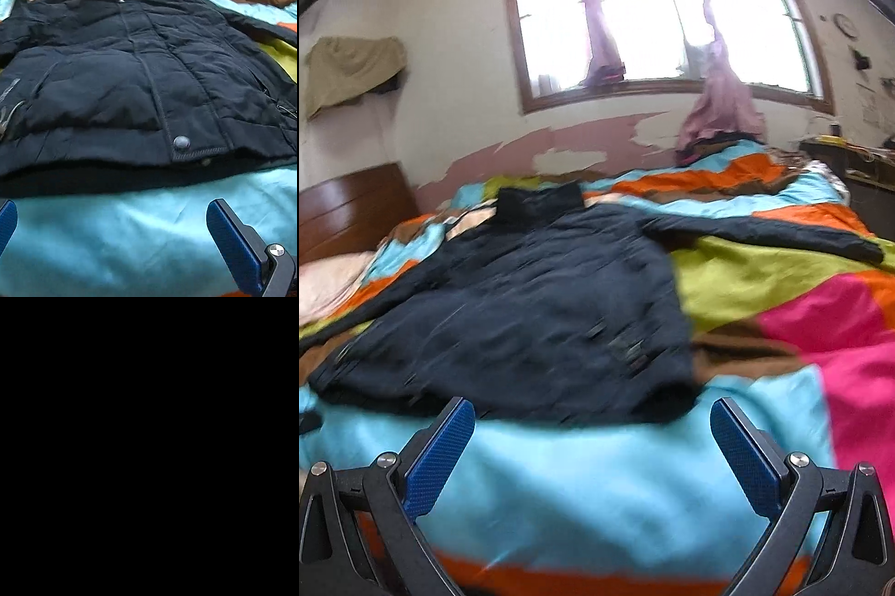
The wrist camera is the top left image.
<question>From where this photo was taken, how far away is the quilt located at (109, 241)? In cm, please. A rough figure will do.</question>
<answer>15 cm.</answer>
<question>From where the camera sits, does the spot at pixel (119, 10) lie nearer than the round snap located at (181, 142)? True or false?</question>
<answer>False.</answer>
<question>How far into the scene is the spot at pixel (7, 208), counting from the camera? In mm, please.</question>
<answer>86 mm.</answer>
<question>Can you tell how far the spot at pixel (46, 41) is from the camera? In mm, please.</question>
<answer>330 mm.</answer>
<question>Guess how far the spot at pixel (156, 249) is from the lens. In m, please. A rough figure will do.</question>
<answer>0.15 m.</answer>
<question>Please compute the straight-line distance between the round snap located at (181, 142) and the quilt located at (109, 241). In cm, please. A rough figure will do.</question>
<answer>9 cm.</answer>
